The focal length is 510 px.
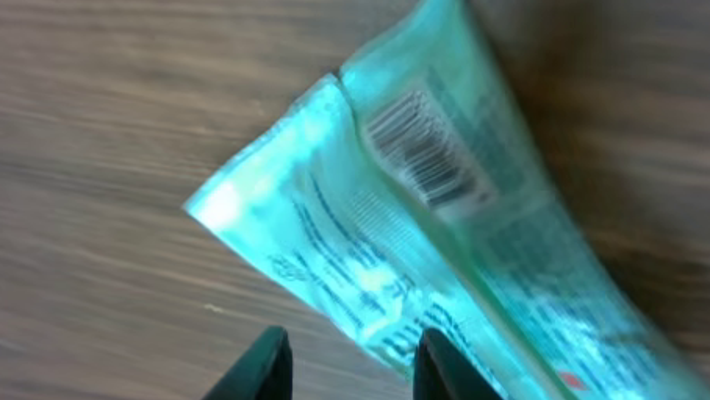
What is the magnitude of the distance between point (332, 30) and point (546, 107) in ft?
0.170

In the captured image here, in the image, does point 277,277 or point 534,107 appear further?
point 277,277

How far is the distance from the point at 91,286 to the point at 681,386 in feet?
0.608

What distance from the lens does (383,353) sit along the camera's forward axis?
15.5 centimetres

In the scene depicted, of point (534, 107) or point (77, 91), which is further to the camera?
point (77, 91)

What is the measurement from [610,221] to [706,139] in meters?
0.026

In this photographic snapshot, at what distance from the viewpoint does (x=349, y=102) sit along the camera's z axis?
0.402 feet

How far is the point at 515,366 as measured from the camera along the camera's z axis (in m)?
0.140

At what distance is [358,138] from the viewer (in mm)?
125

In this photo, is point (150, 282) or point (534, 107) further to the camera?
point (150, 282)

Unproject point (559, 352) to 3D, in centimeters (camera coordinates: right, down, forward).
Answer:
(5.3, 4.0, 13.5)

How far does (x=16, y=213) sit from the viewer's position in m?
0.177

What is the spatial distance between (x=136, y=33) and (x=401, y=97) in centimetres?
7.3

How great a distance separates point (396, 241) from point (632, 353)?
0.066m

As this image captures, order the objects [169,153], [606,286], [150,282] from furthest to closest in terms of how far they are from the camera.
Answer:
[150,282] → [169,153] → [606,286]

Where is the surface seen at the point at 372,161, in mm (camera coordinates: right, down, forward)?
(4, -10, 126)

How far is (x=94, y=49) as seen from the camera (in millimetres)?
138

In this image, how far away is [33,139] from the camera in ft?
0.523

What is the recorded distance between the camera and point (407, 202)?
12.8 cm

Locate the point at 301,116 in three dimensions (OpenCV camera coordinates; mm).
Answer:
(-14, -21, 128)

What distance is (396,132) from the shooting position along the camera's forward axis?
12.2cm

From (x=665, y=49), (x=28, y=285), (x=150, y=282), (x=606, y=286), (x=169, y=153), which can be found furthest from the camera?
(x=28, y=285)
